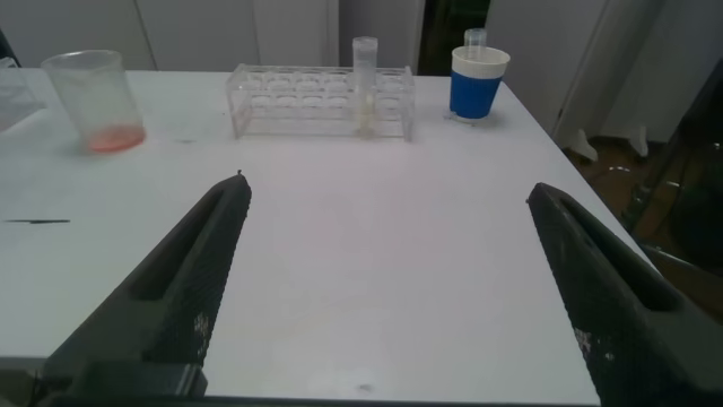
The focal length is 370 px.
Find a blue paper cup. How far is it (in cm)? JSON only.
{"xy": [478, 62], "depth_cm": 47.8}
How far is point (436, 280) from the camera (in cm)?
31.2
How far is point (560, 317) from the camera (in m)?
0.286
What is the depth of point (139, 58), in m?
1.362
